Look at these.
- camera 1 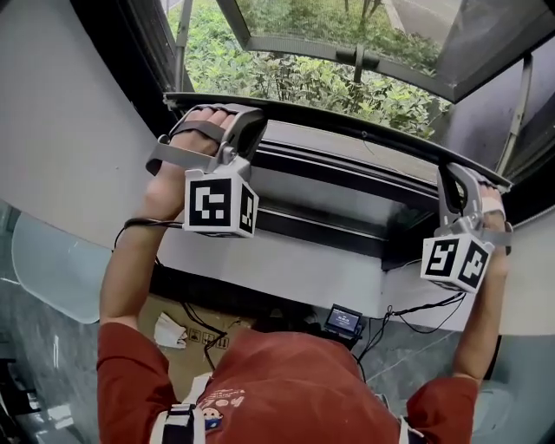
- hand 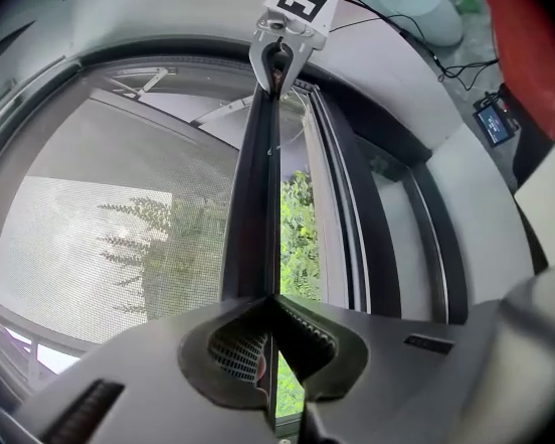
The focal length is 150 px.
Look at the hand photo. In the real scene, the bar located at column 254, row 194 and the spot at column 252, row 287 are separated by 7.7 centimetres, point to point.
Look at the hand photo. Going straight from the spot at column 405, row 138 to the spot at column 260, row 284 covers 77.9 centimetres.
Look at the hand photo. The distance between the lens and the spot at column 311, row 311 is 7.6 centimetres.
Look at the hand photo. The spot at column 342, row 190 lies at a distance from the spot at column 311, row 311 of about 17.3 centimetres.
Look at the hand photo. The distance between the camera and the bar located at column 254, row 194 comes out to 13.1 centimetres.
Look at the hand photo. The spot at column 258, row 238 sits 12.2 centimetres from the camera.
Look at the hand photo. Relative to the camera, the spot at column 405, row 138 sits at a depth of 48.9 centimetres.
